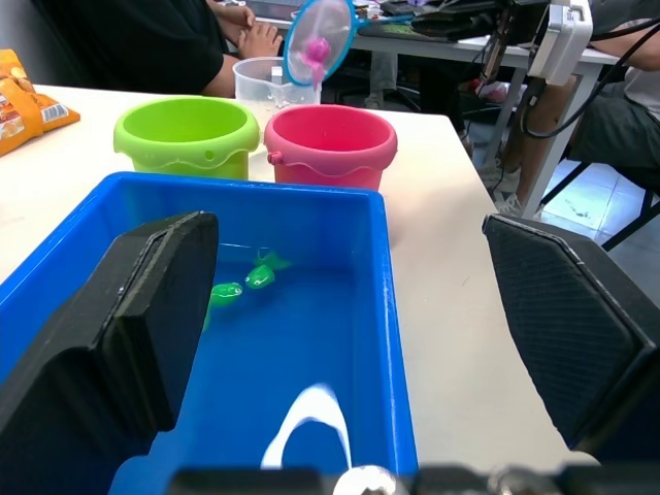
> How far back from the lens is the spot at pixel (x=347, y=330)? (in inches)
Approx. 10.5 inches.
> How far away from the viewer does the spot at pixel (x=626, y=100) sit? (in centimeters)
Approx. 121.8 centimeters.
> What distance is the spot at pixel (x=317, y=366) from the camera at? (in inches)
Approx. 9.4 inches.
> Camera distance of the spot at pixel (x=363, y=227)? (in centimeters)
Approx. 28.2 centimeters.
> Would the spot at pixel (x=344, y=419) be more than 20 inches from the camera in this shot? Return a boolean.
False
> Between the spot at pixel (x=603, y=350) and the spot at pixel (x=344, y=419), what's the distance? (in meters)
Approx. 0.171 meters.
